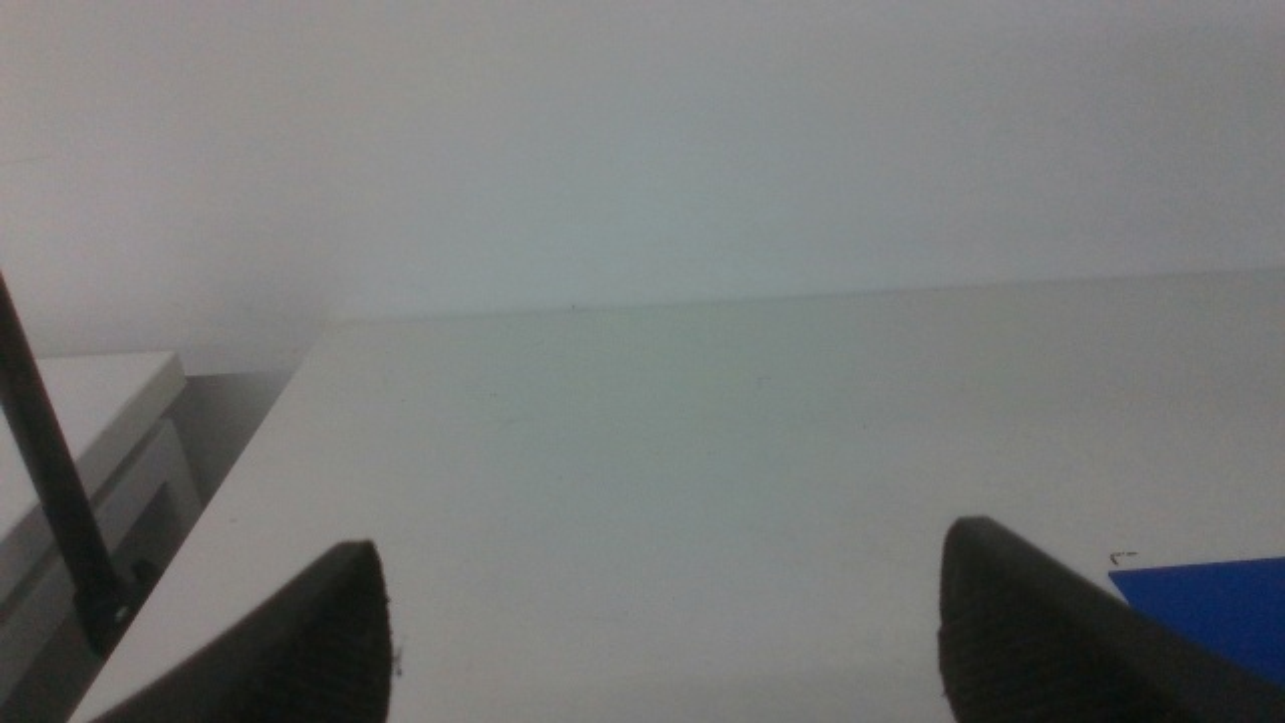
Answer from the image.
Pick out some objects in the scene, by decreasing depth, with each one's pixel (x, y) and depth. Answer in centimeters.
white cabinet: [131, 460]; 56.5 cm
black metal pole: [103, 601]; 44.4 cm

